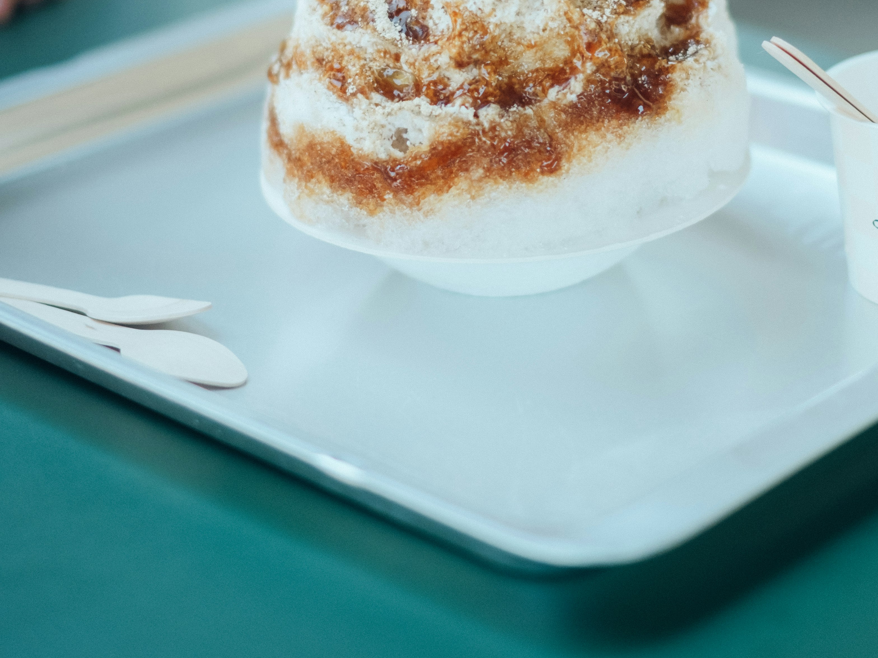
Q1. What's the camera depth reading for the shaved ice dessert (centimetres)? No need to be exact. Return JSON.
A1. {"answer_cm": 67}

